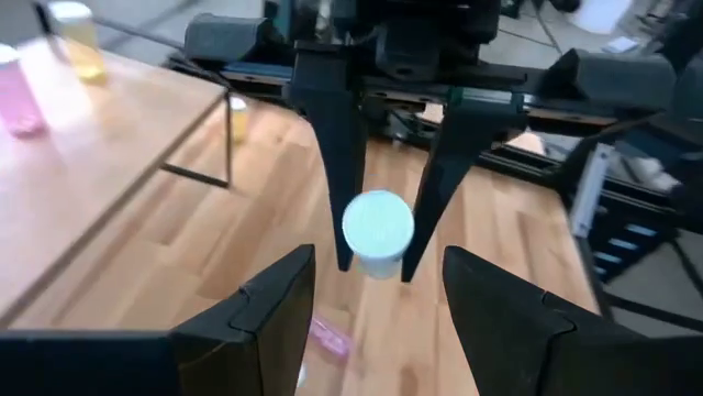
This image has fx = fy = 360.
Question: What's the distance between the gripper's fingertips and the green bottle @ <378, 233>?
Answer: 24 millimeters

